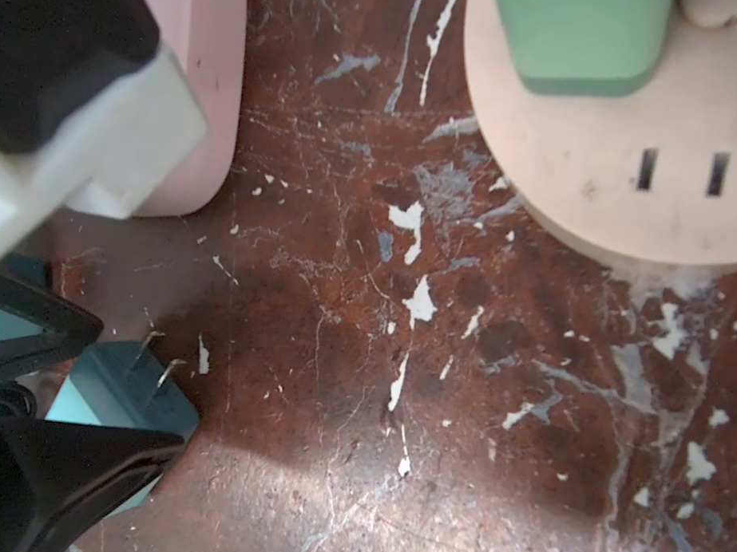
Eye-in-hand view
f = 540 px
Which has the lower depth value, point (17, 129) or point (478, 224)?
point (17, 129)

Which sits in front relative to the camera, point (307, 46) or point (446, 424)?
point (446, 424)

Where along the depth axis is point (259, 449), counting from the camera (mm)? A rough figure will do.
181

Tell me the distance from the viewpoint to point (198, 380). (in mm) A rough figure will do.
193

